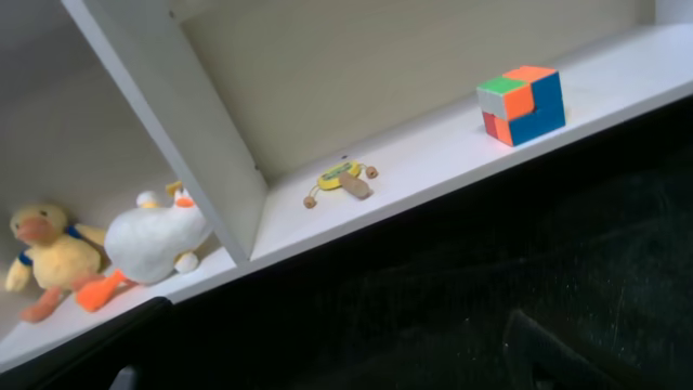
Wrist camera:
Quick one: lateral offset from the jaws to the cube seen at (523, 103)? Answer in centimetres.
right: 14.5
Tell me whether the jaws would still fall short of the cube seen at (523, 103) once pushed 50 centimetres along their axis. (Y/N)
N.
